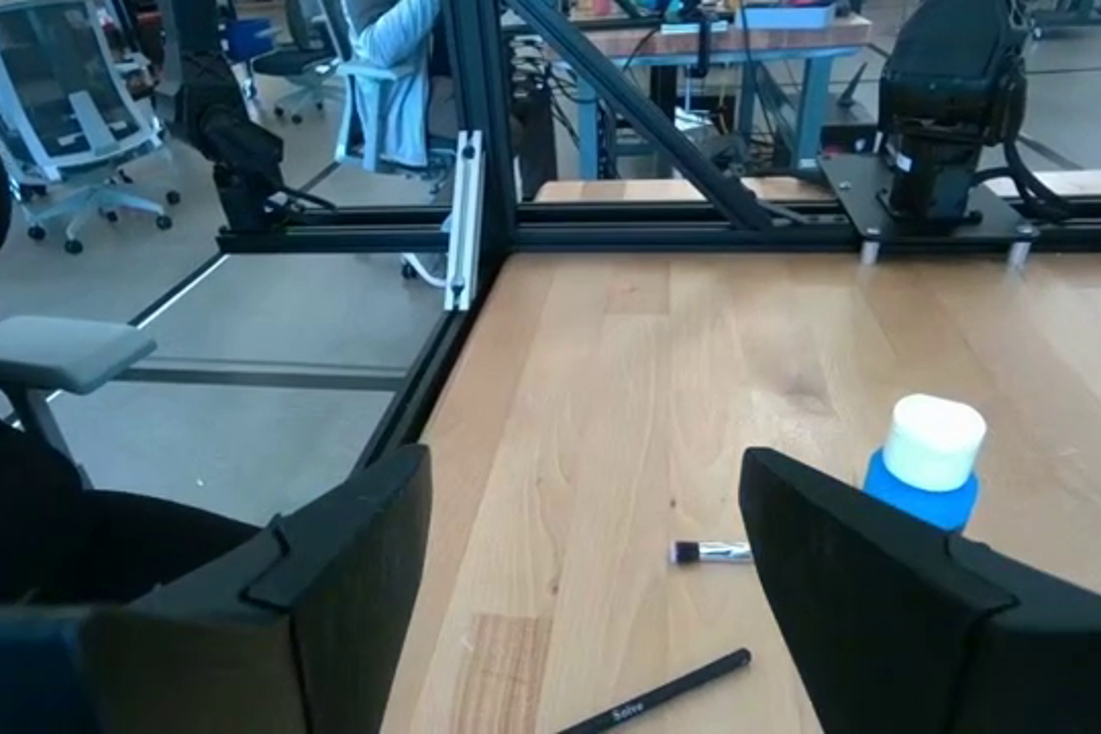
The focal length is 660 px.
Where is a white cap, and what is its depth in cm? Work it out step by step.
Position in the image: (938, 427)
Edges: (921, 489), (945, 400)
Span in pixels = √((945 - 921)² + (489 - 400)²) = 92 px
Actual span ≈ 3.0 cm
Depth = focal length · actual span / span in pixels = 660 · 3.0 / 92 = 21.5 cm
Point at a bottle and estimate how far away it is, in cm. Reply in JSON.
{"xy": [922, 478], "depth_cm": 21.7}
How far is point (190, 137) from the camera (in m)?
0.55
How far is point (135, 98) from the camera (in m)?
3.25
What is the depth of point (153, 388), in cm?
202.1
